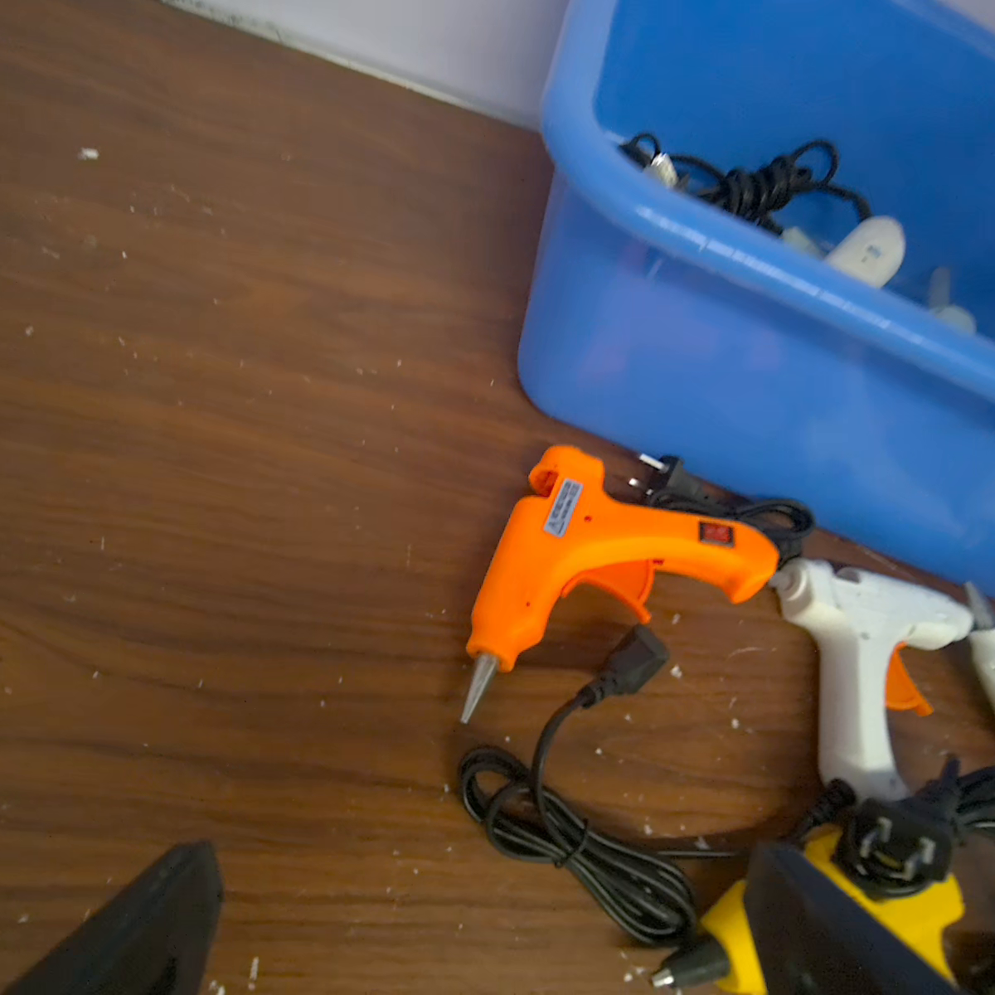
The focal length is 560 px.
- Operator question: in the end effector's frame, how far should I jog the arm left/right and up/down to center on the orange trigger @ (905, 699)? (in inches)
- right: 8.1 in, down: 3.8 in
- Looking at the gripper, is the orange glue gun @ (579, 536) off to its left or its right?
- right
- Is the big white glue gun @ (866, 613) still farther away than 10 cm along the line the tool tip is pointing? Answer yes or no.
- yes
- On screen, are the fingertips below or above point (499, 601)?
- below
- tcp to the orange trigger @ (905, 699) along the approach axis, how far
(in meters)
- 0.141 m
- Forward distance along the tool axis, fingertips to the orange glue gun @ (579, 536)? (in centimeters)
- 14.1 cm
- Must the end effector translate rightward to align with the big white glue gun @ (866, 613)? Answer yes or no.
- yes
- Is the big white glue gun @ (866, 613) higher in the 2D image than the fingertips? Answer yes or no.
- yes
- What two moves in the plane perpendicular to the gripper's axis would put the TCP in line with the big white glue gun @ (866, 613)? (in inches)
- right: 7.4 in, down: 2.5 in
